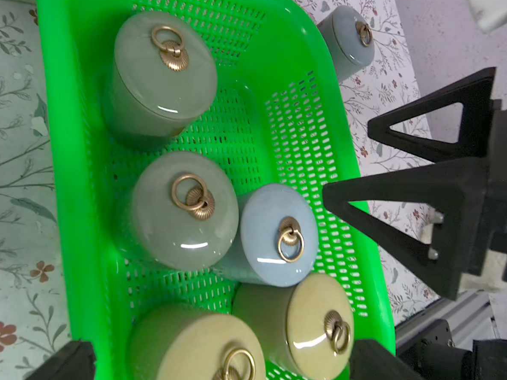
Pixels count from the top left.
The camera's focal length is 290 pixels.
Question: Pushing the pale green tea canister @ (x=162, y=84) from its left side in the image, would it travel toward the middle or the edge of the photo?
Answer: the middle

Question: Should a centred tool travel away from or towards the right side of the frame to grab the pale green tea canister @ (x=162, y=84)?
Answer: away from

